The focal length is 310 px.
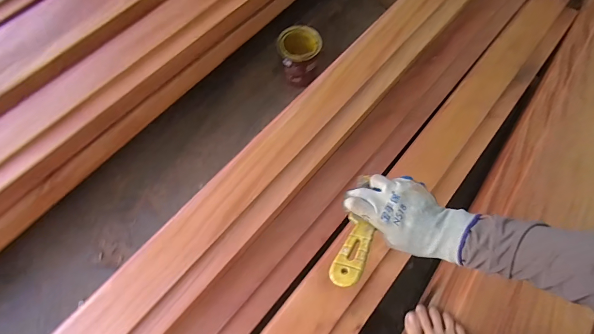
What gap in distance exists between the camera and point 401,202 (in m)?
0.397

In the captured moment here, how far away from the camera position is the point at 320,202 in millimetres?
640

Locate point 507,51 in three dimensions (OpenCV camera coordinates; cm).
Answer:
(52.7, -29.1, 78.4)

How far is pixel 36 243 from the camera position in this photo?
69.5cm

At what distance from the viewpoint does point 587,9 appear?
833mm

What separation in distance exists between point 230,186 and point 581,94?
0.798 m

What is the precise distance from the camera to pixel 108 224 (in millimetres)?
731

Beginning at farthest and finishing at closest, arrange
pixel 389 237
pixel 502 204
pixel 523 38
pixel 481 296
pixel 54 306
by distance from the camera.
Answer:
pixel 523 38, pixel 54 306, pixel 502 204, pixel 481 296, pixel 389 237

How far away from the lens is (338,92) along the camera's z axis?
651 millimetres

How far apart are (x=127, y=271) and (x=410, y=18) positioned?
2.588ft

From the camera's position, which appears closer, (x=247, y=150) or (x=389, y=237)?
(x=389, y=237)

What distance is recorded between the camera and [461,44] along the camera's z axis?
781 millimetres

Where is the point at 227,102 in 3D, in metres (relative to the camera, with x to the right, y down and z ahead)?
(-0.198, -0.186, 0.898)

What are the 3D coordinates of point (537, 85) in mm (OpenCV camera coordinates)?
(601, -203, 783)

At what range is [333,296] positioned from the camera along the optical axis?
0.562 meters

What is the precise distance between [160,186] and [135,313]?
35.0cm

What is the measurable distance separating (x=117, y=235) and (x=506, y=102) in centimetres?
96.2

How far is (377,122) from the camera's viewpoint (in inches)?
26.38

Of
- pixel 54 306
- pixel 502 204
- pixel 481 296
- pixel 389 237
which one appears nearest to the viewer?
pixel 389 237

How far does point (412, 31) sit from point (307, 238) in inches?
20.99

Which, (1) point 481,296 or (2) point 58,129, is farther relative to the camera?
(2) point 58,129

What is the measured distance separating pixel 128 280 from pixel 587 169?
2.955 feet
